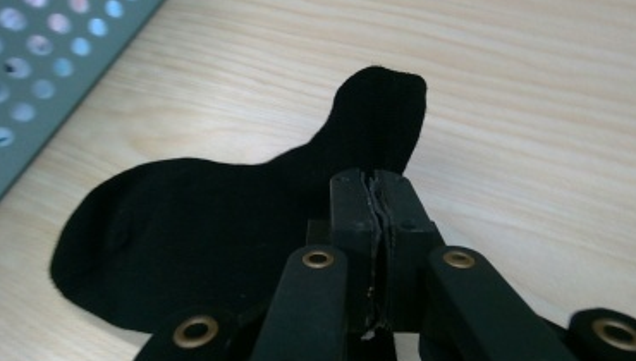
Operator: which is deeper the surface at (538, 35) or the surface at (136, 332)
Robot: The surface at (538, 35)
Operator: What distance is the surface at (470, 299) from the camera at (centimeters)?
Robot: 5.9 centimetres
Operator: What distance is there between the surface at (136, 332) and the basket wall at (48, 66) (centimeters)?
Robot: 13.9 centimetres
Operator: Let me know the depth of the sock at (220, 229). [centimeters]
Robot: 17.0 centimetres
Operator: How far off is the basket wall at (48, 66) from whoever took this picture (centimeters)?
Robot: 19.1 centimetres
